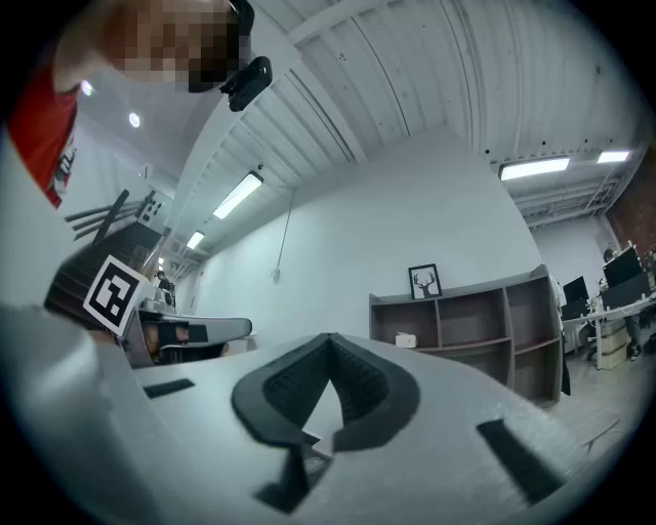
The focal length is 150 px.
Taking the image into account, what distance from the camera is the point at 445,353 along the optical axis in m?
0.500

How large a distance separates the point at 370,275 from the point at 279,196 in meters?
1.935

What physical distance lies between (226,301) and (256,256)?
0.887 metres

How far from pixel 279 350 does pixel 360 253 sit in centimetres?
101.7

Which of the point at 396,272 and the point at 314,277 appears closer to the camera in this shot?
the point at 396,272

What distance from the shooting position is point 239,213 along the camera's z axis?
2.567m

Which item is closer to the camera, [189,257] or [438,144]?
[438,144]

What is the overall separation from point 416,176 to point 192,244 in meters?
4.482

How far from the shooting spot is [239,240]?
254.4 cm

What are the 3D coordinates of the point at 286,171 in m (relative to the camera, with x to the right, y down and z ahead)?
(-0.557, -1.144, 1.831)

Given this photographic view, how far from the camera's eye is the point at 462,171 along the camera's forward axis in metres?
0.819

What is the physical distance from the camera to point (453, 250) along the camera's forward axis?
0.718 metres

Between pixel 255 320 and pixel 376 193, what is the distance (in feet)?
5.459

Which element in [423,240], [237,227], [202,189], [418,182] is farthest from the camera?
[237,227]

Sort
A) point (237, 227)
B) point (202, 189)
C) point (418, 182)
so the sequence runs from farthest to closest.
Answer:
point (237, 227) > point (202, 189) > point (418, 182)

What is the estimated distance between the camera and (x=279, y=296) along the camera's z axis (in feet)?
4.490

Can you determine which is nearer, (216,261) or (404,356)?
(404,356)

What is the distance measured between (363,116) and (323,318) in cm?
183.9

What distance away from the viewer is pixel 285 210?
1950 mm

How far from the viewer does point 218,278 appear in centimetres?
252.5

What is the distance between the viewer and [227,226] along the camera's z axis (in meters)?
2.897

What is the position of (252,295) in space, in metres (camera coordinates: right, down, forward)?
(-0.875, 0.420, 1.643)

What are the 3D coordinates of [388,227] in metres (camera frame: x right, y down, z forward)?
(0.411, -0.221, 1.012)
